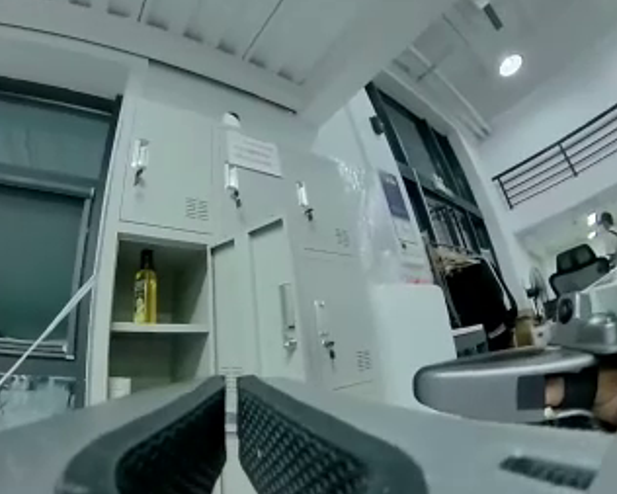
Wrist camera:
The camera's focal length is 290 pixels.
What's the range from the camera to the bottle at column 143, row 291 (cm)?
66.7 centimeters
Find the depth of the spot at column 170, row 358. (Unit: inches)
37.2 inches
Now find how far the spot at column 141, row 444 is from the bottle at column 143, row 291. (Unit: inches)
28.3 inches
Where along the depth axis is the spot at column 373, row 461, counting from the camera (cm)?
6.0 centimeters
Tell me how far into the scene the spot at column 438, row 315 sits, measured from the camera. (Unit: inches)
53.0 inches
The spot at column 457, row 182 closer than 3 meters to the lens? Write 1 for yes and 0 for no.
0
